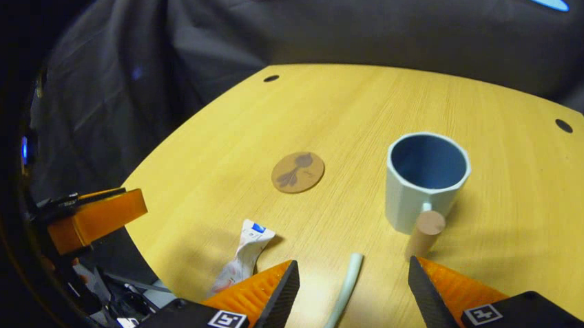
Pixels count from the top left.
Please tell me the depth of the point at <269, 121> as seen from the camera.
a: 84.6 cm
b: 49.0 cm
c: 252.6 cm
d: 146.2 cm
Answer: b
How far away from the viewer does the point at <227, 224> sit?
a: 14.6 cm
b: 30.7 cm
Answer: b
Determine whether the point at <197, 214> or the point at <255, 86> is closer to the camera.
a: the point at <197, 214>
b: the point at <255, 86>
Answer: a
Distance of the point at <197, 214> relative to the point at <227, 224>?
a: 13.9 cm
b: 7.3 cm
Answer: b
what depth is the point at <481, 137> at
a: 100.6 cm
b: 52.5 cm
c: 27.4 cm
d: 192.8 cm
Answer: c
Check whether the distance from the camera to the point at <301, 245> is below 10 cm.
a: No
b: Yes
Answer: a
